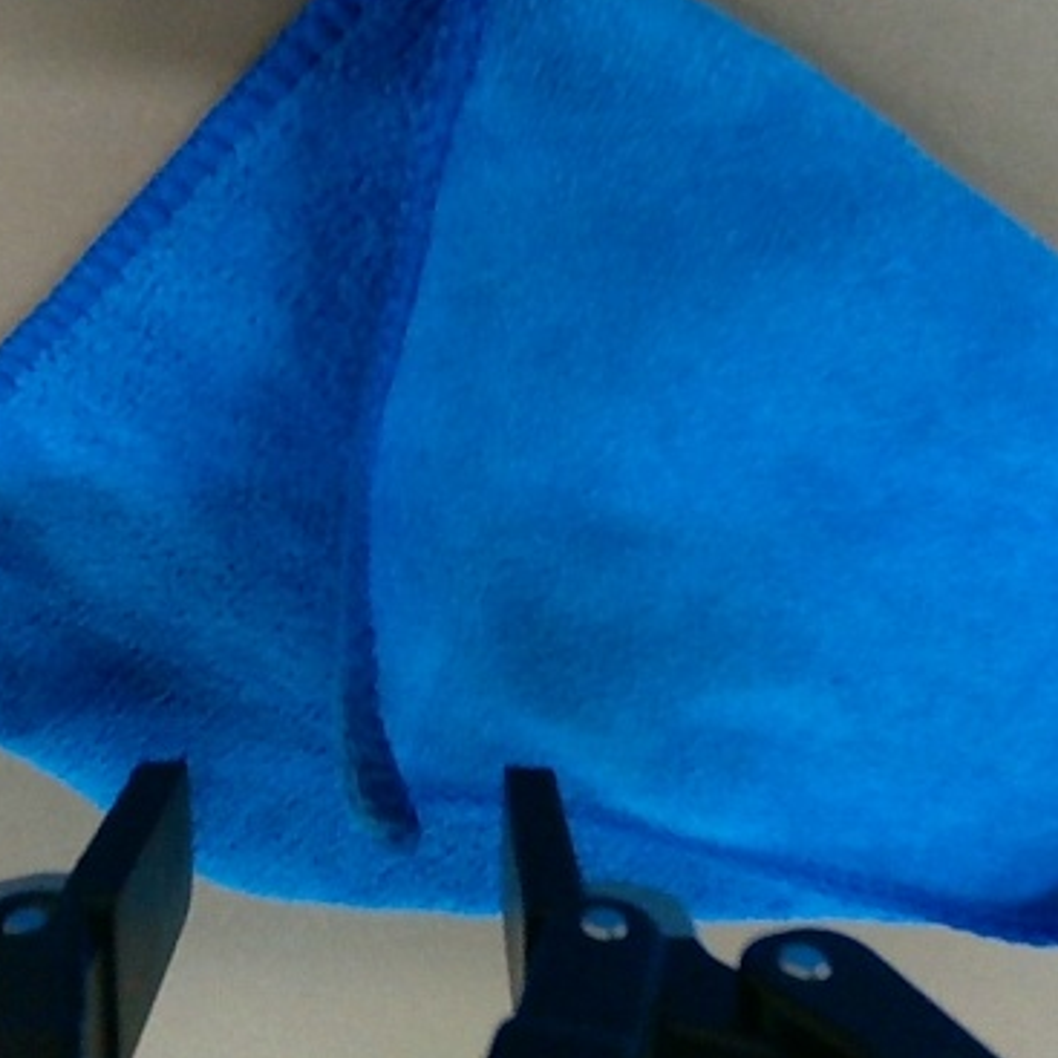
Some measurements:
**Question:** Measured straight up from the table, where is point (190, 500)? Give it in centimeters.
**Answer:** 0.0 cm.

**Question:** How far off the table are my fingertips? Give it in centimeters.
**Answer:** 3.0 cm.

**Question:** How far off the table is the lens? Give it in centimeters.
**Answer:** 13.9 cm.

